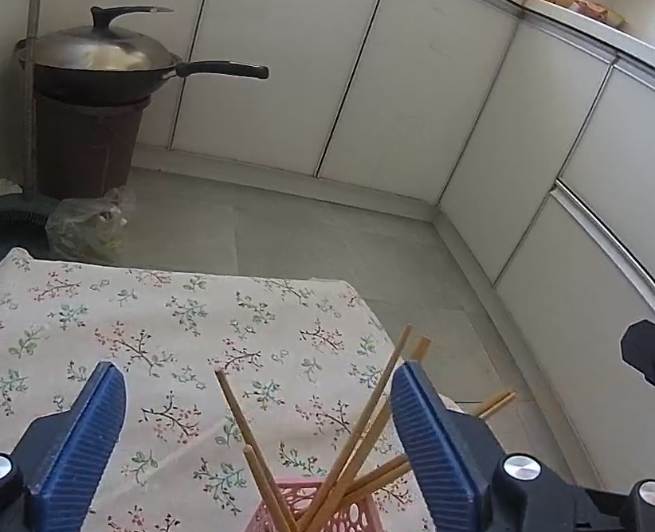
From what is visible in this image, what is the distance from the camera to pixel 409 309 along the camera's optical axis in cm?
115.9

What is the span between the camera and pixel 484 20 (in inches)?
44.69

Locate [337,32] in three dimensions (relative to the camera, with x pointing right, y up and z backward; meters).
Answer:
(0.036, 0.559, -1.089)

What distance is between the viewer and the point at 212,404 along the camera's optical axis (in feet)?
1.449

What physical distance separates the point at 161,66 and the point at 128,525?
0.769 m

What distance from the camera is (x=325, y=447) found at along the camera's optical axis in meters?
0.458

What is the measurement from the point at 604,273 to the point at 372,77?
0.729 metres

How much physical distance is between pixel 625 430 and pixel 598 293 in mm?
277

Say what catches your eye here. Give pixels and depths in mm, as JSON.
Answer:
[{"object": "lidded wok", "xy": [103, 56], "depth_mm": 753}, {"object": "dark bin", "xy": [87, 143], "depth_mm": 852}, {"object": "bamboo chopsticks", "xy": [353, 465], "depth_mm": 316}, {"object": "grey tiled floor", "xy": [310, 239], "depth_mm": 1255}]

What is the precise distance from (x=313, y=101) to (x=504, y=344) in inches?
30.69

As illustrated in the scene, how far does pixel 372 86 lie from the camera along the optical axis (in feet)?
3.940

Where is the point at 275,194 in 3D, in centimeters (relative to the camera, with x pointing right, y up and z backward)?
(-14.5, 20.0, -136.2)

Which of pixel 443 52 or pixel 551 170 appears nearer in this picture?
pixel 551 170

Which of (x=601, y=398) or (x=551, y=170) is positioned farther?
(x=551, y=170)

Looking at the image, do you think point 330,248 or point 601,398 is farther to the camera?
point 330,248

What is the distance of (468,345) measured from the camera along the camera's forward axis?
112.9 centimetres

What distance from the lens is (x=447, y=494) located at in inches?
3.46

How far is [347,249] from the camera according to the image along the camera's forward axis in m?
1.276
